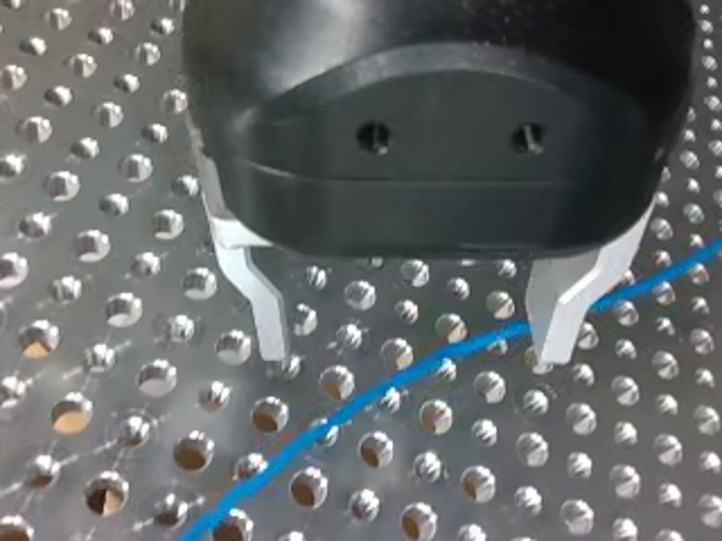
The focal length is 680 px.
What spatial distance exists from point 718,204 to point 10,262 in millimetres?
239

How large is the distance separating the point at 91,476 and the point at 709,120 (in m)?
0.26

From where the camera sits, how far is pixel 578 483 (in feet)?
0.60

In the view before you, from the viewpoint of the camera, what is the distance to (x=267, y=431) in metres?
0.17

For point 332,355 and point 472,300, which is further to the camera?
point 472,300

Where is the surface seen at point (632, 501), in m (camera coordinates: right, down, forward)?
(0.074, 0.063, 0.185)

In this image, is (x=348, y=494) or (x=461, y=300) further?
(x=461, y=300)

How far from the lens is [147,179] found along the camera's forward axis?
19.3 cm

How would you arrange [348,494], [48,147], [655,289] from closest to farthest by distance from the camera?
1. [348,494]
2. [48,147]
3. [655,289]

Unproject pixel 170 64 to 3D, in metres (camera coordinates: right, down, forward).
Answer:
(-0.059, -0.064, 0.215)

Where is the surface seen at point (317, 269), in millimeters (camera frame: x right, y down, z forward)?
(-12, 0, 193)

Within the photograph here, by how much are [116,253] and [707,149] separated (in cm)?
22.6

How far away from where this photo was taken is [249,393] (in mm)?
170

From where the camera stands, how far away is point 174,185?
0.19 metres

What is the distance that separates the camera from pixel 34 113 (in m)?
0.19

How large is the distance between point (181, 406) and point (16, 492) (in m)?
0.04

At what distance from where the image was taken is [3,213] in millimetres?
175

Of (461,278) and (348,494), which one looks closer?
(348,494)

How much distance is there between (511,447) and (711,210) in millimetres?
135

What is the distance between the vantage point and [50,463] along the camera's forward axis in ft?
0.49

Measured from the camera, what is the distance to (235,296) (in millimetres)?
182

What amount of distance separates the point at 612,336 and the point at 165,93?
155mm

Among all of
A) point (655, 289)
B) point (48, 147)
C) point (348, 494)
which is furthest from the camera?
point (655, 289)
